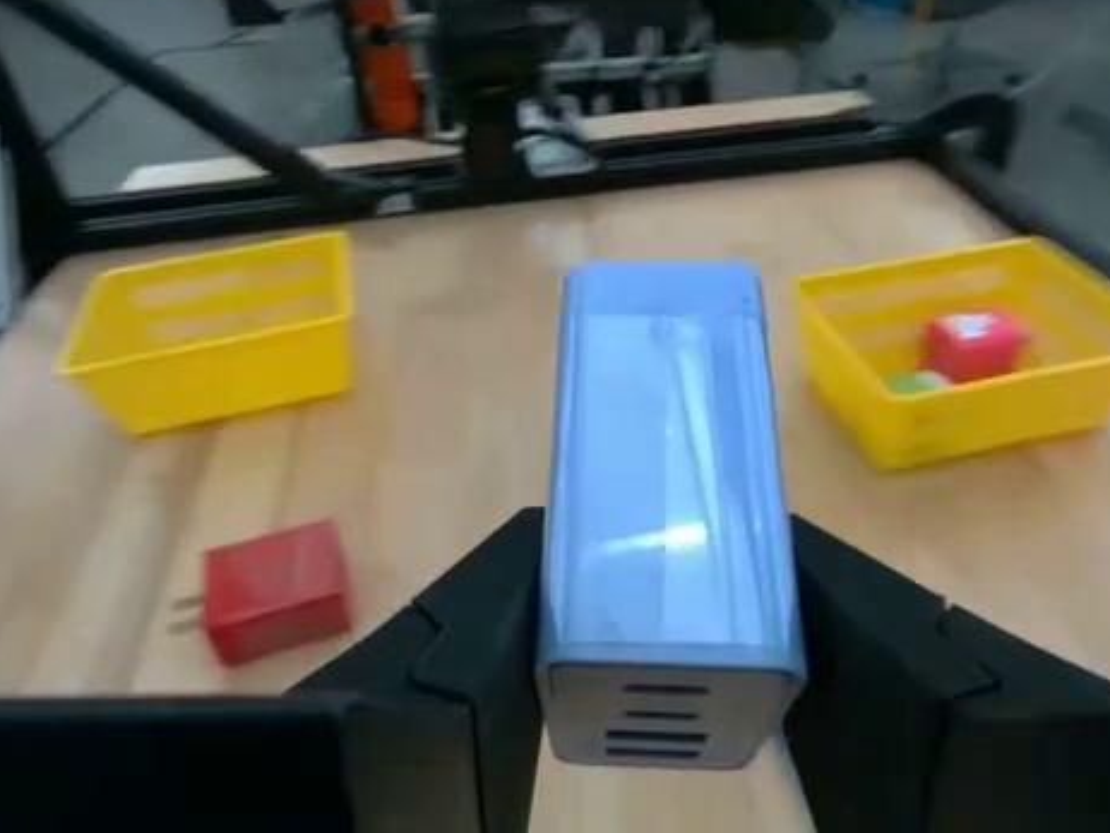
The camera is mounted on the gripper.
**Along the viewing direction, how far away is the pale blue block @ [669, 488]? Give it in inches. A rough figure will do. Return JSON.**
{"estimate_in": 3}

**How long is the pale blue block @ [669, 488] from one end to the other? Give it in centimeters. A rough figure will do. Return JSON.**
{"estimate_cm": 6}

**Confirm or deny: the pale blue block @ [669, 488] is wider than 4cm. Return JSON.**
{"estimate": false}

